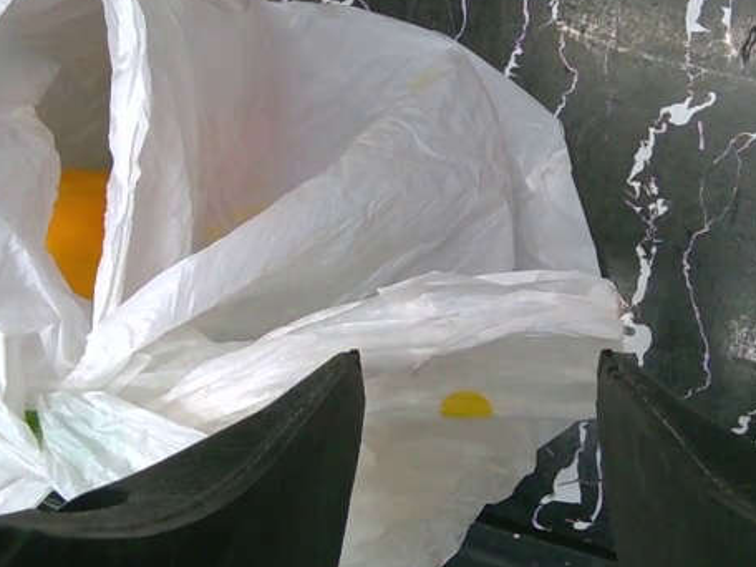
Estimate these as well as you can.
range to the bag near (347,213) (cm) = 18.9
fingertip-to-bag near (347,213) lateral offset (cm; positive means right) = -3.4
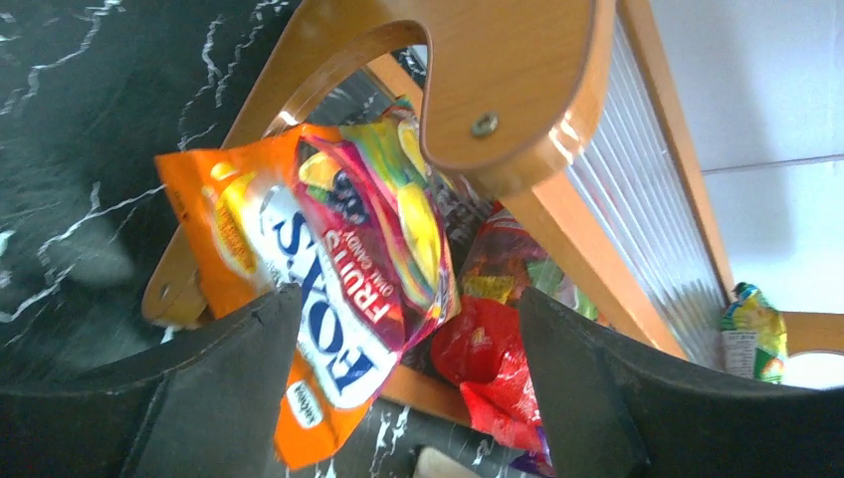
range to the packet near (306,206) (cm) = 16.8
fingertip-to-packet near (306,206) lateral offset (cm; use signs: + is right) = -4.0
